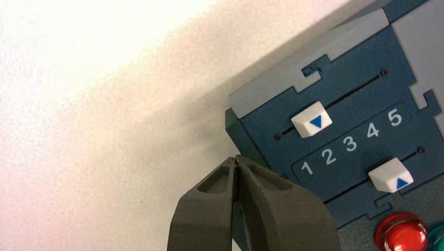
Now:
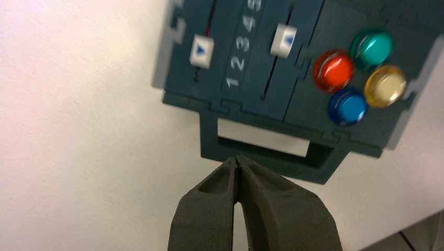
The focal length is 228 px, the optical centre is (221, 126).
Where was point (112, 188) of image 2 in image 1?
out of view
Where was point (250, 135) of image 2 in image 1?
hidden
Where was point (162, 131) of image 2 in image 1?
hidden
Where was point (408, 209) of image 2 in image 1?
out of view
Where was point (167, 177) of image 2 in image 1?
out of view
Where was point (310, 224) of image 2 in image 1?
on the gripper
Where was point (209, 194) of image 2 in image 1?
on the gripper
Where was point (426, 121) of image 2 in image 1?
out of view
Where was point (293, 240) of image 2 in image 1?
on the gripper
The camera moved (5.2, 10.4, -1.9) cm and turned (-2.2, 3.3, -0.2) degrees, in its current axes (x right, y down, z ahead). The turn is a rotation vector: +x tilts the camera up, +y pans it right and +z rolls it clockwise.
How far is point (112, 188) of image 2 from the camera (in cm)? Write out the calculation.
Match in image 1: out of view, so can't triangulate
Estimated depth ~ 28.5 cm
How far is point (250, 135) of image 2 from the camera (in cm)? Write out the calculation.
Match in image 1: hidden, so can't triangulate
Estimated depth ~ 27.7 cm
